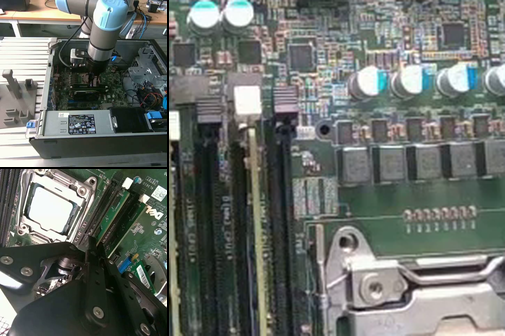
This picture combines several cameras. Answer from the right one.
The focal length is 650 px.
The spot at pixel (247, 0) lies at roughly 7.2 in from the camera.
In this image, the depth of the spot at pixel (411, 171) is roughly 7.4 in.
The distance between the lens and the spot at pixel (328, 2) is 7.3 in.
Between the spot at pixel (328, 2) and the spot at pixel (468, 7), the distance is 1.7 in.
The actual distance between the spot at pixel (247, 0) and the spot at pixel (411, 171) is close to 2.7 in.
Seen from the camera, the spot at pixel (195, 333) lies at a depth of 6.8 in.
